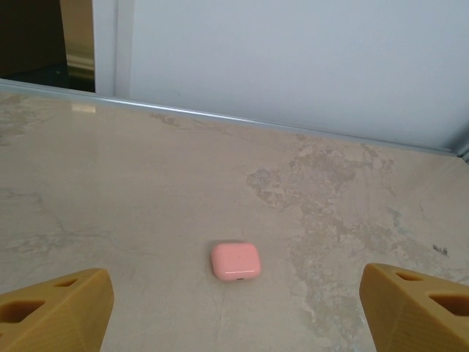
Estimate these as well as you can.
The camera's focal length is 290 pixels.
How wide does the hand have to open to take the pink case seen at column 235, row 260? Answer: Side to side, the width of the pink case seen at column 235, row 260 is about 2.3 inches.
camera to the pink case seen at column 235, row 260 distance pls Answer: The pink case seen at column 235, row 260 lies at roughly 13.5 inches from the camera.
